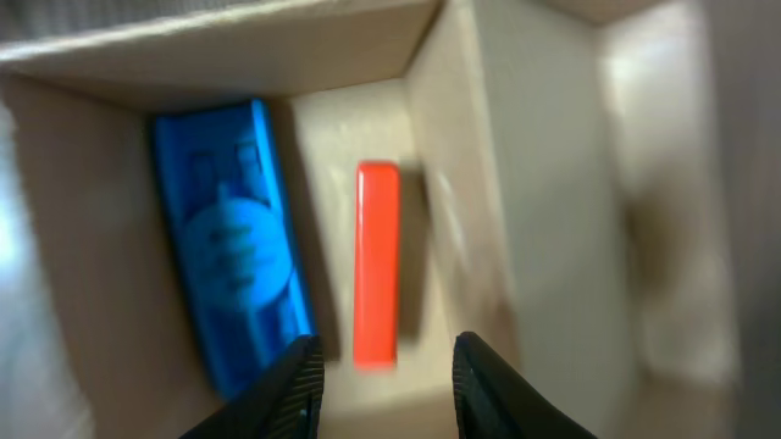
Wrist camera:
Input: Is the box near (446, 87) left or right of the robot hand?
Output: right
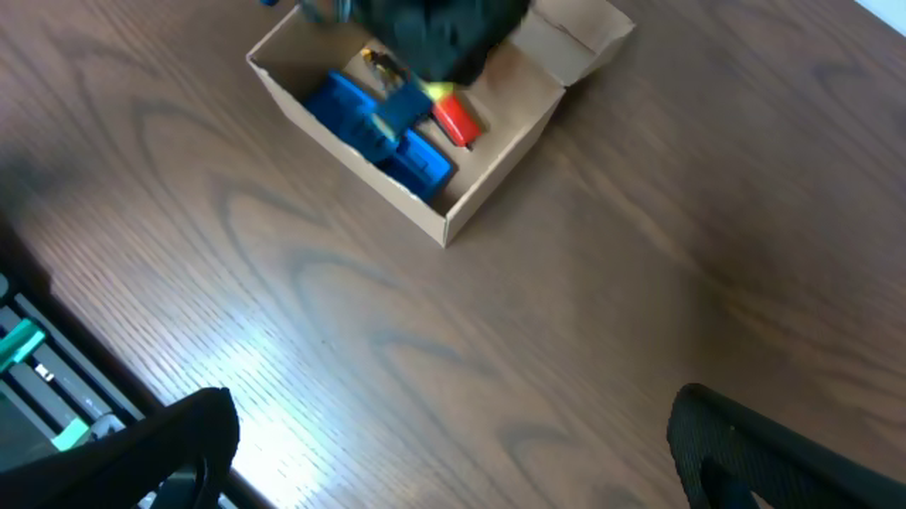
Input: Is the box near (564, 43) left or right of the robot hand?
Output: right
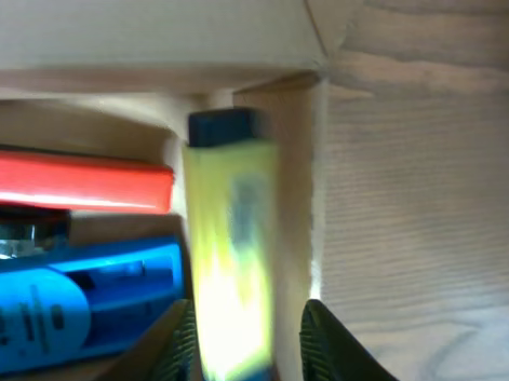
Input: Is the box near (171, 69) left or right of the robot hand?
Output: left
